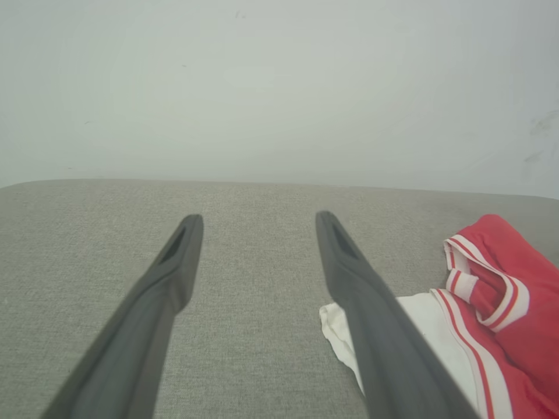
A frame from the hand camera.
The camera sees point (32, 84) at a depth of 20.5 in.
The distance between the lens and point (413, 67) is 22.7 in.
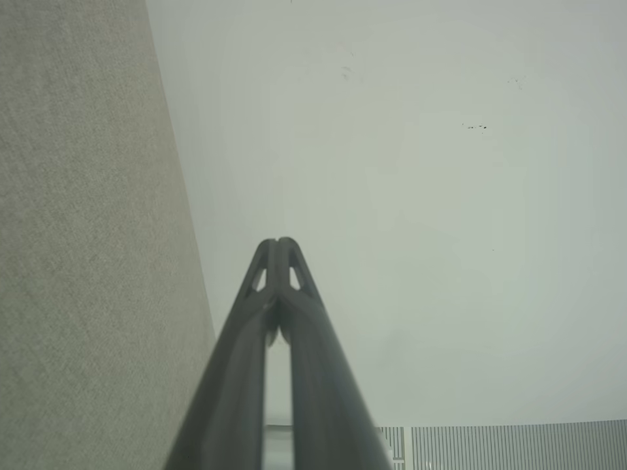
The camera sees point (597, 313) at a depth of 36.3 in.
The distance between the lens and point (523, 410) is 41.4 in.
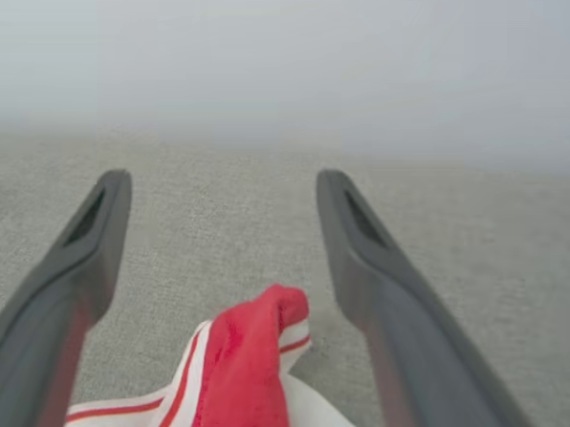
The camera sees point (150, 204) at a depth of 13.6 in.
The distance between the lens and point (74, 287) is 3.0 in.
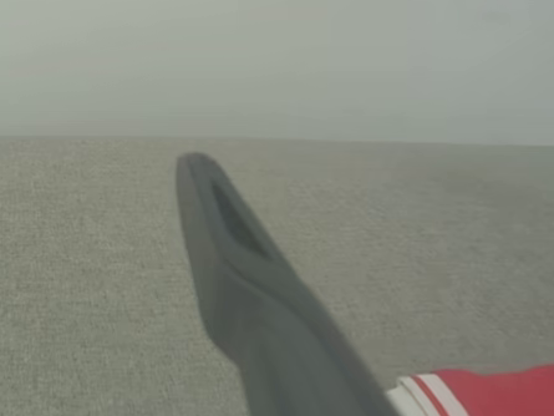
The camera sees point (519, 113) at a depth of 33.1 in.
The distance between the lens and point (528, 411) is 12.0 in.
